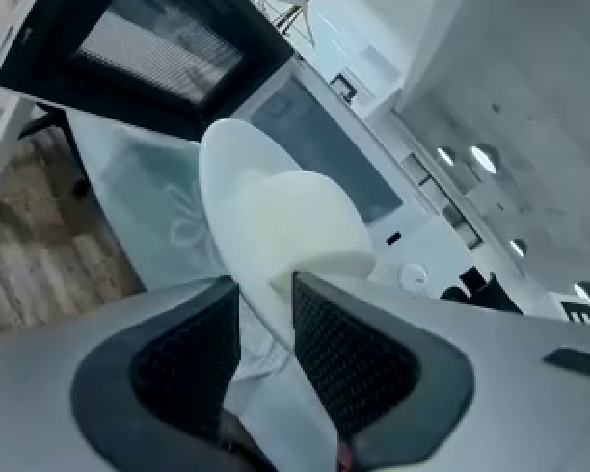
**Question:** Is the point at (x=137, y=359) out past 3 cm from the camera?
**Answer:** Yes.

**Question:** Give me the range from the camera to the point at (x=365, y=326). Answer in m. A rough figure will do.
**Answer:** Around 0.09 m.

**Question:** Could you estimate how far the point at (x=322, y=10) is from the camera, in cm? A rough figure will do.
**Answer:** Roughly 429 cm.

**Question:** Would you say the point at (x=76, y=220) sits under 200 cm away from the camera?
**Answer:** Yes.

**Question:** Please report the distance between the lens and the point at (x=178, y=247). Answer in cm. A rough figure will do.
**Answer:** About 36 cm.

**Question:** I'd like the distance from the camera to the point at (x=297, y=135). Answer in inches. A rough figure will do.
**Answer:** Roughly 18 in.

